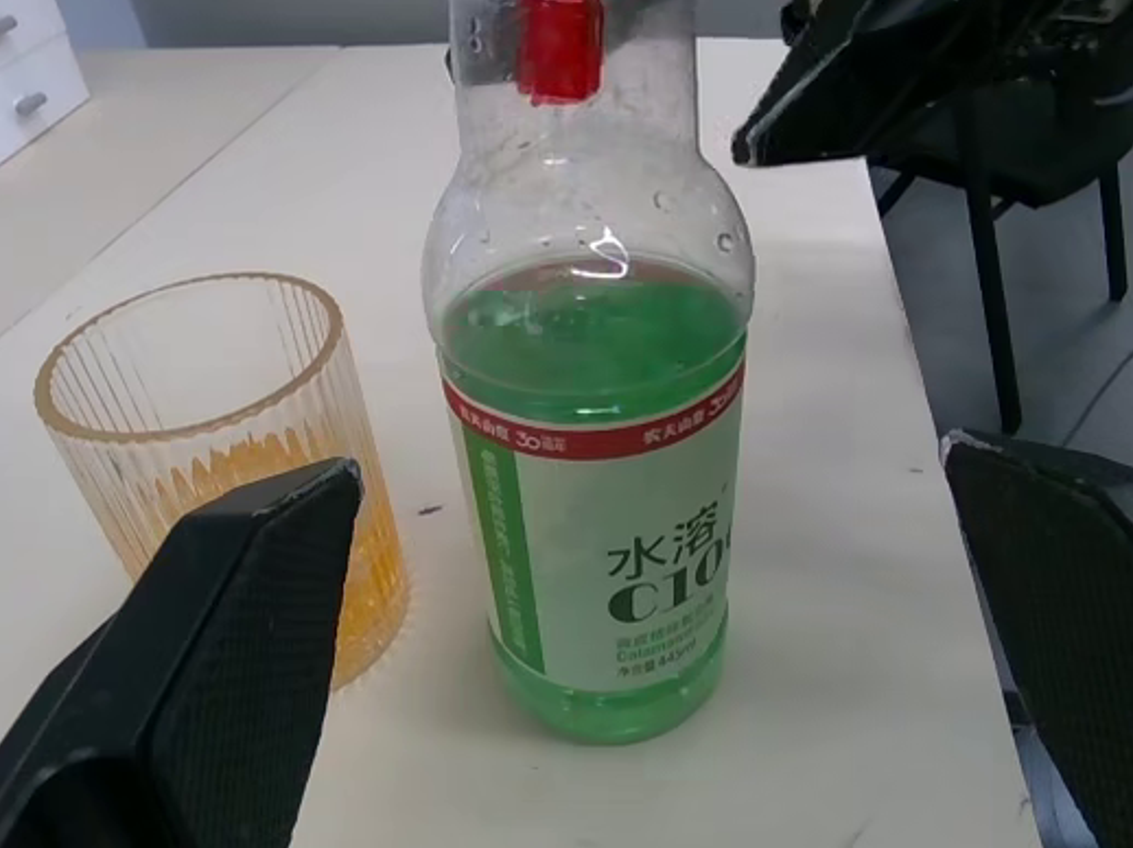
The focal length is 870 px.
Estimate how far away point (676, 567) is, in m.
0.180
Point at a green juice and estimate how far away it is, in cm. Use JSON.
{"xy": [552, 346], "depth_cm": 15.1}
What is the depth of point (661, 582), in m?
0.180
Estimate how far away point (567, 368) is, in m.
0.151
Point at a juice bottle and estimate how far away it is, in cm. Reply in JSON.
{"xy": [589, 254], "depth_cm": 14.9}
